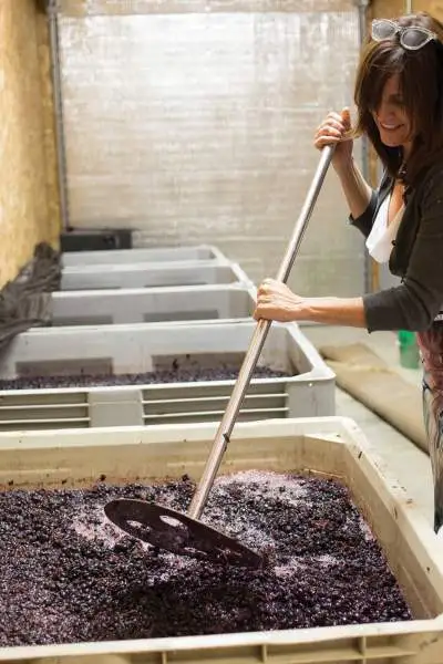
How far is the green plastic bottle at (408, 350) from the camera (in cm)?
421.9
